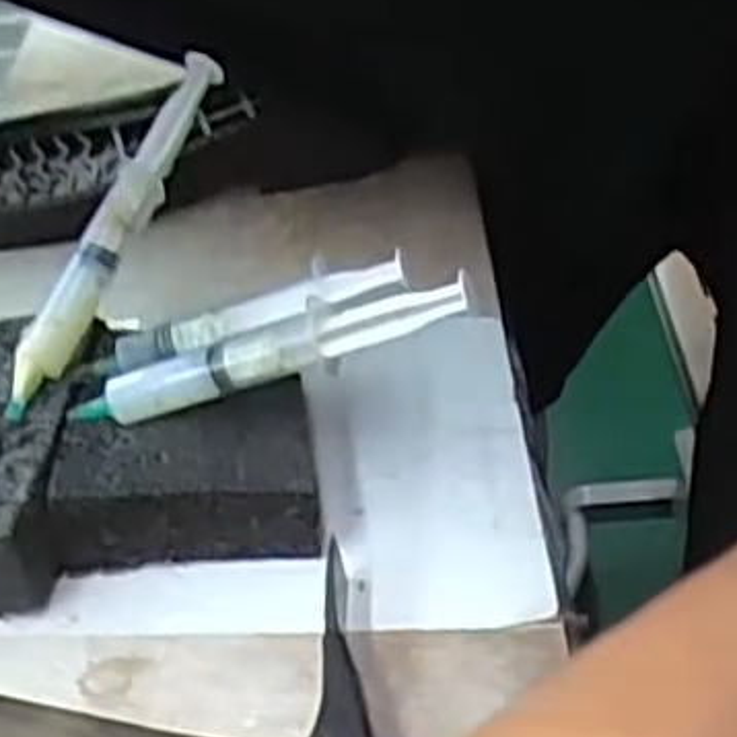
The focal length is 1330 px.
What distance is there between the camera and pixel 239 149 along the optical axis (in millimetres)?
643

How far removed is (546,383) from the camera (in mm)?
990

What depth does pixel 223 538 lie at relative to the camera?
44.1 centimetres

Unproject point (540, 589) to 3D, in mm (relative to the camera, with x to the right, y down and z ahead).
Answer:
(56, 72, 425)

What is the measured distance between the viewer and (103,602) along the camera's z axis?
43.6 cm

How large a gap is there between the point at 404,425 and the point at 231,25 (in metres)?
0.158

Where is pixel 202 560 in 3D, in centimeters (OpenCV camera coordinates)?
(-5.6, 6.5, 44.4)

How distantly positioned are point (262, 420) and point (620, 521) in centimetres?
95.1

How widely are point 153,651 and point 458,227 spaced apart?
0.254m

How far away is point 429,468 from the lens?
47.7cm

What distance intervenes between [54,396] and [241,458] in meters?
0.079

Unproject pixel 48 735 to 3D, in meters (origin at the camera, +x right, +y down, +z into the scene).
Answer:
(-0.091, 0.105, 0.372)

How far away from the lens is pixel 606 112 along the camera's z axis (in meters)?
0.608

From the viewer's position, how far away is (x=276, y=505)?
433mm

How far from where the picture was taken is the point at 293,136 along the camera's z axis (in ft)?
2.111

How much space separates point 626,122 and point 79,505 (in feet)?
1.019

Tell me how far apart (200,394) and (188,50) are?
14.6 cm

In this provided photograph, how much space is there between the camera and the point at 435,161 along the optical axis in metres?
0.627
